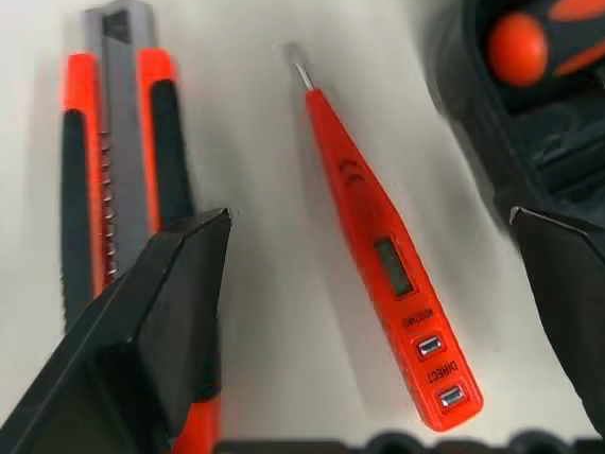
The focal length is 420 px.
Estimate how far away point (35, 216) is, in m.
0.110
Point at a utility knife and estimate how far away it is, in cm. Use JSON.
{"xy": [118, 157], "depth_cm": 11.3}
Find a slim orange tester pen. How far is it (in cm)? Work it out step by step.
Location: (377, 264)
Endpoints: (296, 63), (460, 425)
Size in pixels = sqrt((460 - 296)^2 + (425 - 63)^2) = 397 px
Physical size ≈ 11.4 cm
Depth = focal length * physical size / size in pixels = 420 * 11.4 / 397 = 12.1 cm
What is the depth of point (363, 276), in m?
0.117
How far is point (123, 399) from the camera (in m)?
0.060
